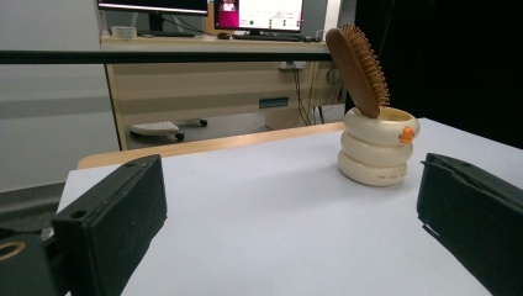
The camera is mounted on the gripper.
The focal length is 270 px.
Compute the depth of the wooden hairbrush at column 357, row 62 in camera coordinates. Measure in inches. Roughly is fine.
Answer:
13 in
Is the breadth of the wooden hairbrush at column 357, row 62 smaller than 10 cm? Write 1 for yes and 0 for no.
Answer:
1
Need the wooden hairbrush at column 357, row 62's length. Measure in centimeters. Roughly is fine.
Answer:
12 cm
